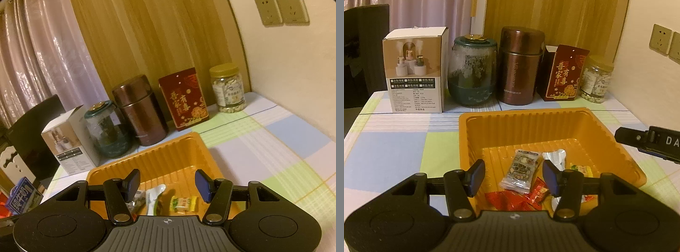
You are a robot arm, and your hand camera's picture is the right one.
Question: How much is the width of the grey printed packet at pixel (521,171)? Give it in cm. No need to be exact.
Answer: 4

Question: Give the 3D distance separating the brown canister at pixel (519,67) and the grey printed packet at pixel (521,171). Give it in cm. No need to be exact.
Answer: 26

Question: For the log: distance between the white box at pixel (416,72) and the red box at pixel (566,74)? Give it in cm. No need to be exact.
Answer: 38

